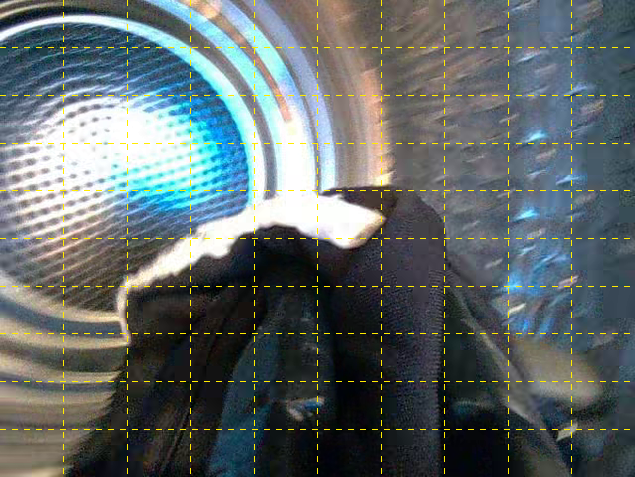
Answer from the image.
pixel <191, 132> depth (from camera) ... 477 mm
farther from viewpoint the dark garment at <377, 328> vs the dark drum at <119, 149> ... The dark drum
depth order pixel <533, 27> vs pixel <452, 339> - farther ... Pixel <533, 27>
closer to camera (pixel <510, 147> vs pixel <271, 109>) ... Pixel <510, 147>
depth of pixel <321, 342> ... 64 mm
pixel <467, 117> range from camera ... 369 mm
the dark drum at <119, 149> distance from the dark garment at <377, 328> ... 458 mm
